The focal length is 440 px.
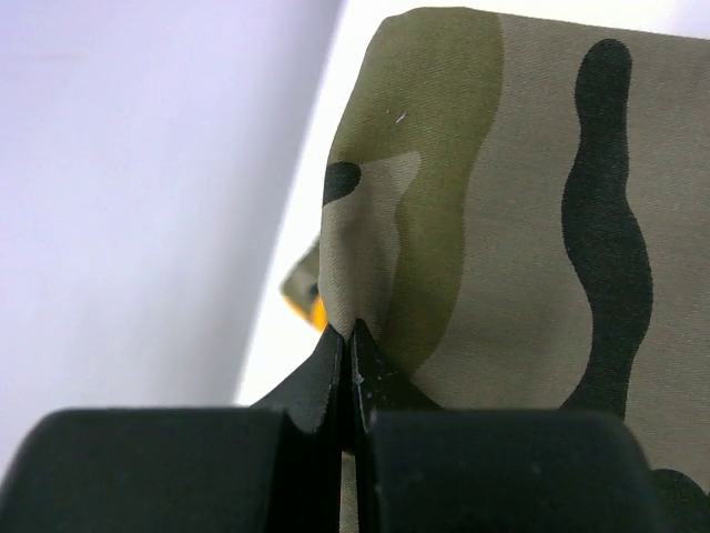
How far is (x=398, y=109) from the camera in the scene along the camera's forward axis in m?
0.146

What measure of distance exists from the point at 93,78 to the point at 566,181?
0.407 meters

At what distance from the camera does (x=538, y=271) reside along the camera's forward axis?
0.145 meters

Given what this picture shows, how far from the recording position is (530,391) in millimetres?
143

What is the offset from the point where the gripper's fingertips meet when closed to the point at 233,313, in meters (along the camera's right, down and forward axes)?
(-0.148, 0.037, 0.395)

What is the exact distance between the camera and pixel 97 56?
0.377 meters

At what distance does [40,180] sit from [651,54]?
0.448m

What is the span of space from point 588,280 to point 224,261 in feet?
1.436

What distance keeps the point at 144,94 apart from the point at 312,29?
200 millimetres

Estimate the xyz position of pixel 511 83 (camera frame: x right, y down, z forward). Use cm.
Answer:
(5.4, -6.2, 14.6)

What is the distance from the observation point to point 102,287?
0.444 m

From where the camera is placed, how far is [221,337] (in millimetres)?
546

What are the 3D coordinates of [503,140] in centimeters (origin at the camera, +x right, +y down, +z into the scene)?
(5.1, -4.3, 14.8)

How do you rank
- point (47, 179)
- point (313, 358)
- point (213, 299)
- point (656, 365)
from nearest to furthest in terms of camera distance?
point (313, 358), point (656, 365), point (47, 179), point (213, 299)

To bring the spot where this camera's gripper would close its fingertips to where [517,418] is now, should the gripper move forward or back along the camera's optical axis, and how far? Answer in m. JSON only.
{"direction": "back", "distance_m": 0.115}

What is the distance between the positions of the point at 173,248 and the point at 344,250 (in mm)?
387

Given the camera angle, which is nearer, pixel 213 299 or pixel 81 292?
pixel 81 292

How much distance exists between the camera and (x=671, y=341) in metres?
0.139

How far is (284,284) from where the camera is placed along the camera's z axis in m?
0.370

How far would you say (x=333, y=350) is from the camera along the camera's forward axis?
0.112m

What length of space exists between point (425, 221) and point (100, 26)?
0.384m

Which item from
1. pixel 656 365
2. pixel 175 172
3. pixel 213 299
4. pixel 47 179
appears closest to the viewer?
pixel 656 365

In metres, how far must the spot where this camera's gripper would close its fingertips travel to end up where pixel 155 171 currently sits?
0.370

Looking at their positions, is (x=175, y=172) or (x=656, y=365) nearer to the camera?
(x=656, y=365)

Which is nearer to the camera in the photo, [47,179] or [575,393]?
[575,393]

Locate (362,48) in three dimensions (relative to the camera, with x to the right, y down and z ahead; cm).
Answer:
(0.9, -21.3, 41.9)

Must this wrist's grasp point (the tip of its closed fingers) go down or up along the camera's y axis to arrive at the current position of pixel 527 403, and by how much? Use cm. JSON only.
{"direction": "down", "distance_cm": 2.4}
